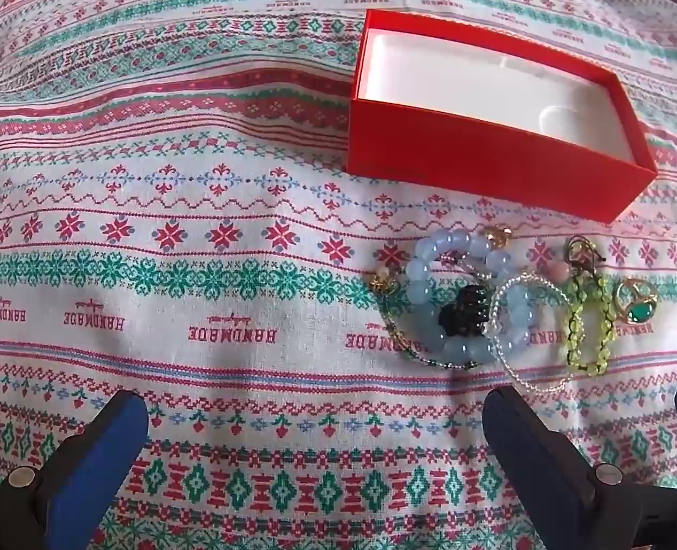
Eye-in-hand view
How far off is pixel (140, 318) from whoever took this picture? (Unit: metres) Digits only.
0.184

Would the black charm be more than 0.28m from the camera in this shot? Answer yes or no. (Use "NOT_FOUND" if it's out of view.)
no

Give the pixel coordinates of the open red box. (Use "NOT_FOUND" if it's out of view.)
(493, 174)

